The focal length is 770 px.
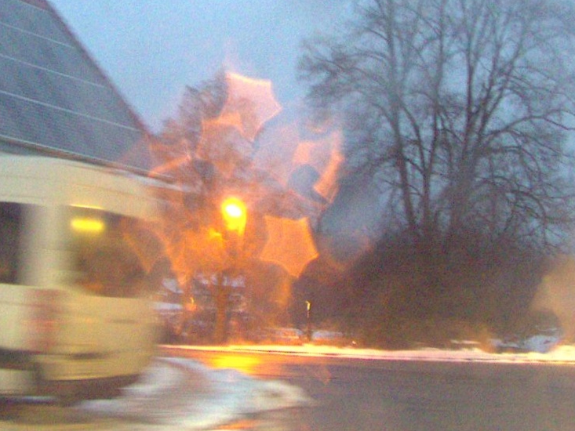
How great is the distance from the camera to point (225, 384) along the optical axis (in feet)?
39.6

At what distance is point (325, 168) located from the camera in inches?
1830

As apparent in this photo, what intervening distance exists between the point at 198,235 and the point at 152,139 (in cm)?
1981

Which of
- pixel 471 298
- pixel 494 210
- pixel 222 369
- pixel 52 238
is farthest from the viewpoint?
pixel 494 210

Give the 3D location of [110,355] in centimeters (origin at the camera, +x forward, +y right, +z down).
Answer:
(770, -181, 137)

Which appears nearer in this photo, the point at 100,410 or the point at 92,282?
the point at 92,282

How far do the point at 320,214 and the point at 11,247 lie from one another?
2170 inches

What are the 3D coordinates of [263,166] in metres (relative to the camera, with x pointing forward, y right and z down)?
(41.09, -1.36, -2.45)

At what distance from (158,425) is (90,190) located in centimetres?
248

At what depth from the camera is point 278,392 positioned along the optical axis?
1111cm

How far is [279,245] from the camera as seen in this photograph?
39485 mm

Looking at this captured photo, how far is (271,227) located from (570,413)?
86.8ft

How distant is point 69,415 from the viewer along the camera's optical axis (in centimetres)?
773

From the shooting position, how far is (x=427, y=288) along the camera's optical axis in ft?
97.8

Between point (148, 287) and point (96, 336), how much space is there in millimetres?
1069

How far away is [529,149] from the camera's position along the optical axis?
35.6 m

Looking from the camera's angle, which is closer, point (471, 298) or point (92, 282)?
point (92, 282)

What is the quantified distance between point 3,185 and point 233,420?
3323 millimetres

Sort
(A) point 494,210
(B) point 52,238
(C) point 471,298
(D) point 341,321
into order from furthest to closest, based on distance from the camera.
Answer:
(A) point 494,210 → (D) point 341,321 → (C) point 471,298 → (B) point 52,238

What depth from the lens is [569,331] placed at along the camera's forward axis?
96.5 feet

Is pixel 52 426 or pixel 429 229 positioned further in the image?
pixel 429 229

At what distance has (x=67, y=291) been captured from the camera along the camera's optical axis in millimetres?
7106

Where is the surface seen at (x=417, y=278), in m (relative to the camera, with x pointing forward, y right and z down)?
(30.24, 4.92, 2.35)
